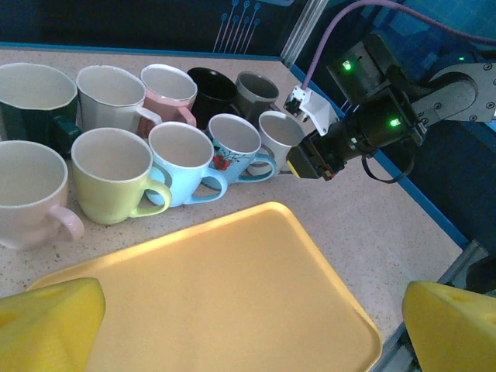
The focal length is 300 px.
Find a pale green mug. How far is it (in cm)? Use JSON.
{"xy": [112, 160], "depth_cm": 35.8}
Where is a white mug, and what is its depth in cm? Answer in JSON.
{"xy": [33, 170], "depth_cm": 30.2}
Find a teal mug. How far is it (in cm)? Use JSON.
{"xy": [39, 96], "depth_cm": 35.3}
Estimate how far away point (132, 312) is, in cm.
32.7
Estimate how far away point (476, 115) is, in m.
0.308
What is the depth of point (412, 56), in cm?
71.6
